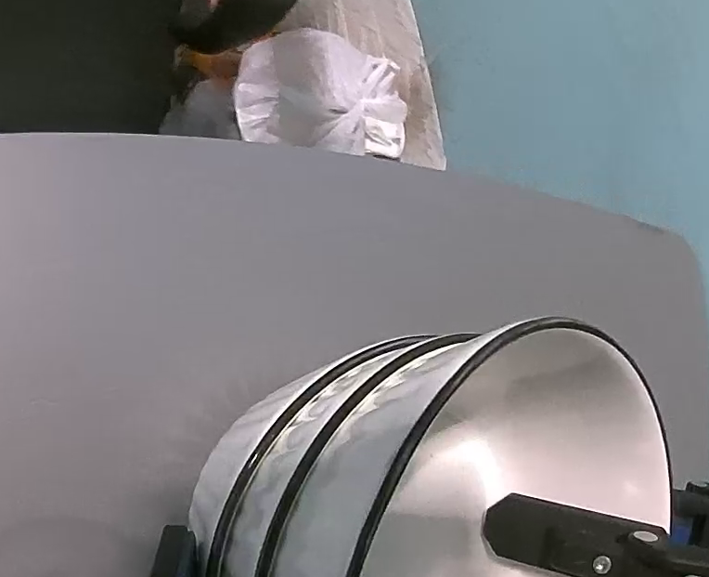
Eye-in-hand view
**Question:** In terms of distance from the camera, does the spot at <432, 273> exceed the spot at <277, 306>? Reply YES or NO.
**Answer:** YES.

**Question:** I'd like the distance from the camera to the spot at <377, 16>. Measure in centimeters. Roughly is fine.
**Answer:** Approximately 73 centimetres.

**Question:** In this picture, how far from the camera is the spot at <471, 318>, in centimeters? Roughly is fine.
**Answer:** Close to 24 centimetres.

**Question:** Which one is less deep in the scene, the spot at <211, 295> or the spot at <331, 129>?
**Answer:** The nearer one is the spot at <211, 295>.

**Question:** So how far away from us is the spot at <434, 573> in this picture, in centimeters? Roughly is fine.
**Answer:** Depth: 14 centimetres.

